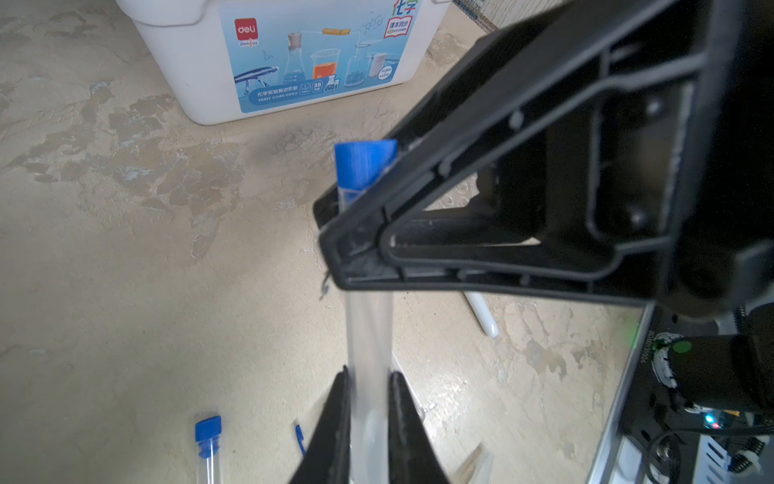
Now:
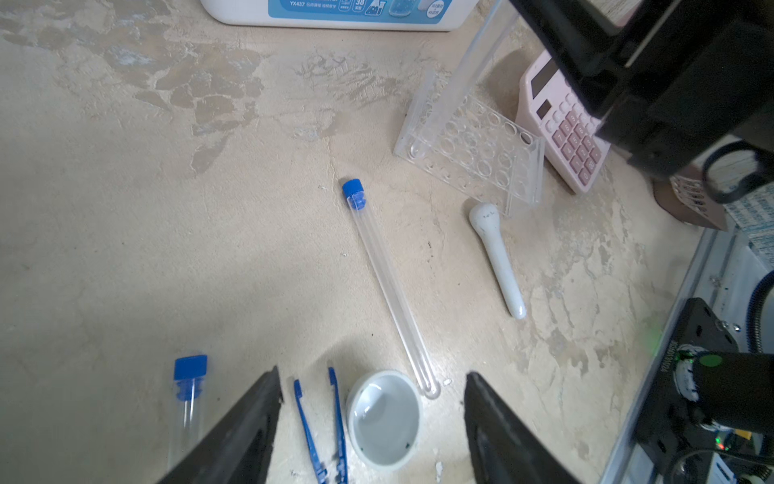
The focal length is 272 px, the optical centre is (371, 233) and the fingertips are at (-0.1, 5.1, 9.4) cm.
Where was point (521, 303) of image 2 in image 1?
[492, 321]
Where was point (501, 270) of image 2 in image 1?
[471, 294]
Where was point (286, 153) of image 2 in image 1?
[269, 227]
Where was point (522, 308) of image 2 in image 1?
[494, 326]
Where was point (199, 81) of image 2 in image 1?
[191, 179]
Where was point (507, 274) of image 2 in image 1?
[477, 297]
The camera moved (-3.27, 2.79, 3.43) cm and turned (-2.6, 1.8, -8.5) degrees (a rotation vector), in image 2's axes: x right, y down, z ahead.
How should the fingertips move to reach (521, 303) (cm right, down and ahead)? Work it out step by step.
Match in image 1: (492, 321)
Lens distortion: small
Corrected for the turn = (492, 321) rotated by (2.6, -1.8, 8.5) degrees = (467, 322)
Parallax in x = 467 - 521 = -54 px
Pixels from centre = 467 - 371 = 96 px
Depth = (focal length * move right - pixels from centre * move ahead) / parallax = (272 * (-3.27) - 96 * 3.43) / (-54) = (-889.44 - 329.28) / (-54) = -1218.72 / (-54) = 22.6 cm
Right of the camera: about 12.5 cm
Down from the camera: about 5.5 cm
Offset = (right, down, depth) - fingertips = (12.5, 5.5, 22.6) - (-0.1, 5.1, 9.4) = (12.6, 0.4, 13.2) cm
Is that point where the fingertips would close? no
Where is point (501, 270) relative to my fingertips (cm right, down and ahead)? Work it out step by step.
Match in image 1: (471, 294)
Lens distortion: small
Corrected for the turn = (471, 294) rotated by (2.6, -1.8, 8.5) degrees = (452, 294)
Parallax in x = 452 - 501 = -49 px
Pixels from centre = 452 - 371 = 81 px
Depth = (focal length * move right - pixels from centre * move ahead) / parallax = (272 * (-3.27) - 81 * 3.43) / (-49) = (-889.44 - 277.83) / (-49) = -1167.27 / (-49) = 23.8 cm
Right of the camera: about 11.5 cm
Down from the camera: about 3.1 cm
Offset = (right, down, depth) - fingertips = (11.5, 3.1, 23.8) - (-0.1, 5.1, 9.4) = (11.6, -2.0, 14.4) cm
Is that point where the fingertips would close? no
